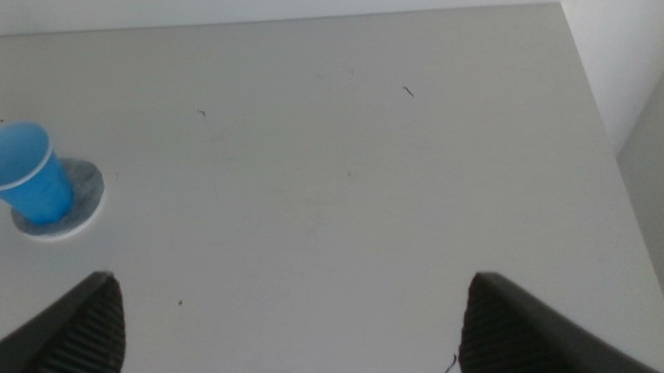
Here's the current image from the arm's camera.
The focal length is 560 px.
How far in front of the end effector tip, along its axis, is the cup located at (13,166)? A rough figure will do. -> Around 33 cm forward.
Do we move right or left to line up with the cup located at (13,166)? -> Easy: left.
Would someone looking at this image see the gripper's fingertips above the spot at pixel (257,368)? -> Yes.
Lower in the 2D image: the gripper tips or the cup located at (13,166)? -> The gripper tips are lower in the 2D image.
